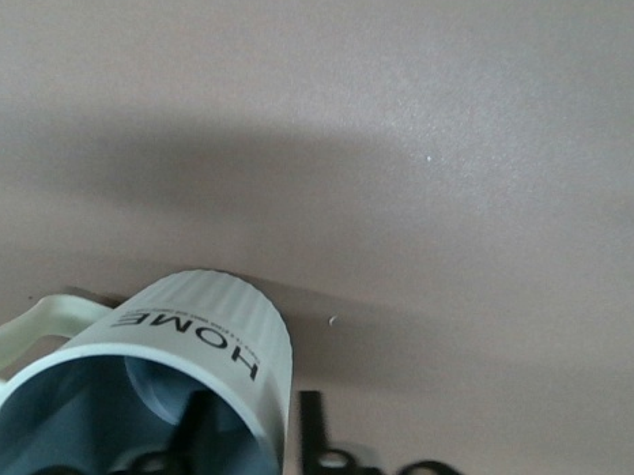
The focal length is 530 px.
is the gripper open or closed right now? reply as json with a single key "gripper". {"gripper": "open"}
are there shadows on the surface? yes, there are
Tell me the distance between the camera and the spot at (363, 388). I need it in millimetres. 223 mm.
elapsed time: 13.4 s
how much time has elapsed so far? 13.4 seconds have elapsed.
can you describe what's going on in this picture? a white mug with a handle and dark lettering is at the lower left, with its open end facing the camera. black gripper fingers reach in from the bottom edge, one of them over the mug's opening and the other just outside it. the rest of the view is a plain brownish-grey surface with soft shadows and a couple of tiny specks.
